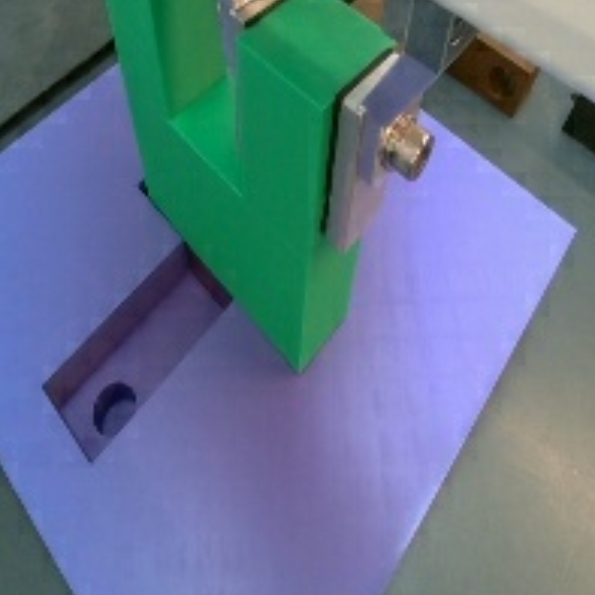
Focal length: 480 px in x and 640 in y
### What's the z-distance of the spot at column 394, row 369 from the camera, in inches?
7.7 inches

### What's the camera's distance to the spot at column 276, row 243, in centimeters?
15.3 centimeters

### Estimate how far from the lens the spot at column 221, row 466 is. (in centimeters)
17.6 centimeters

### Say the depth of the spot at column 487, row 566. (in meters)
0.219 meters

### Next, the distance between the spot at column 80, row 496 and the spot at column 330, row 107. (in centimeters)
13.5 centimeters

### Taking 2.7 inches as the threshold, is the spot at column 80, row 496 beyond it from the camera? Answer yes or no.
yes

